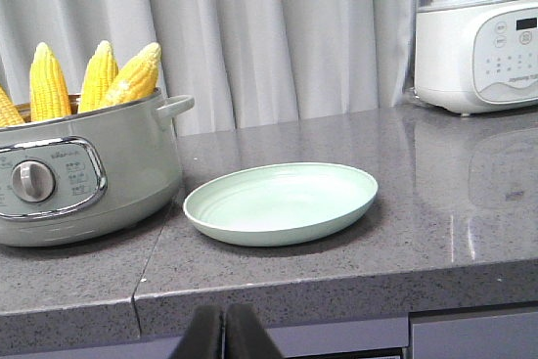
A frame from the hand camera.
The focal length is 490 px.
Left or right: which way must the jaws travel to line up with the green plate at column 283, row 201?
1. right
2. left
1.

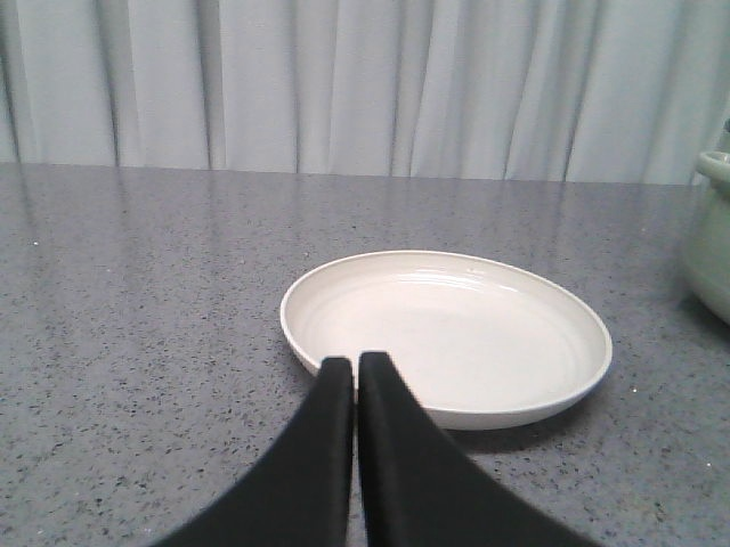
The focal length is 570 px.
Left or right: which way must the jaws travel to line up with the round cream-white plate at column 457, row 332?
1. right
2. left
1.

